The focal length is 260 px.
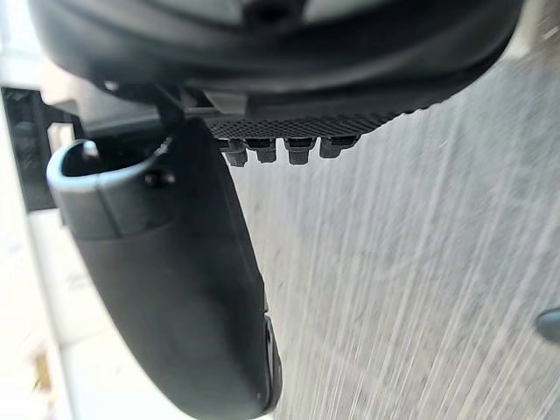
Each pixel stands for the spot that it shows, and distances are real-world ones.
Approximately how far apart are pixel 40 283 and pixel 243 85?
1.754m

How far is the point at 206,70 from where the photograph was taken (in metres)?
0.050

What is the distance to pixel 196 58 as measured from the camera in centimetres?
4.8

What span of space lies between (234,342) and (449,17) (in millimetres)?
78

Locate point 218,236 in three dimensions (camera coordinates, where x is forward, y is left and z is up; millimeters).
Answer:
(56, 14, -4)

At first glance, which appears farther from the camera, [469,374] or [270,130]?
[469,374]

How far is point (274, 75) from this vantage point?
0.171ft

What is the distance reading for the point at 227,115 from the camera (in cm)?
6.4

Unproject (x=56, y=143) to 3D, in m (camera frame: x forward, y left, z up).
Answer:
(1.004, 0.858, 0.281)

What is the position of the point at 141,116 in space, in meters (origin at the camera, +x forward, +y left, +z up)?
(0.052, 0.028, 0.020)

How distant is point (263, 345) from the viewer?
0.071 m

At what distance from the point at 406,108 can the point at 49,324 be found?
1895 mm

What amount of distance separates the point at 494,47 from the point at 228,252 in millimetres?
72

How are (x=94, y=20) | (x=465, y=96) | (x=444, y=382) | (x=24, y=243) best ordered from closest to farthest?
(x=94, y=20), (x=465, y=96), (x=444, y=382), (x=24, y=243)

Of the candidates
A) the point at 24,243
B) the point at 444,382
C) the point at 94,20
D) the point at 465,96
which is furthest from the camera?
the point at 24,243

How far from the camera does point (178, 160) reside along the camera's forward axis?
0.050 m

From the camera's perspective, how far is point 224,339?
6.0 cm

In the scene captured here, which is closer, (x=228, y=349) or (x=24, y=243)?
(x=228, y=349)

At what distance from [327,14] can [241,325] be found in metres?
0.066

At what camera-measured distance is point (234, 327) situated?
0.202 feet

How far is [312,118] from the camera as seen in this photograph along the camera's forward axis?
0.073 m

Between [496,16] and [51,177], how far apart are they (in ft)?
0.286

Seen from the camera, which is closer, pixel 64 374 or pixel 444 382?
pixel 444 382
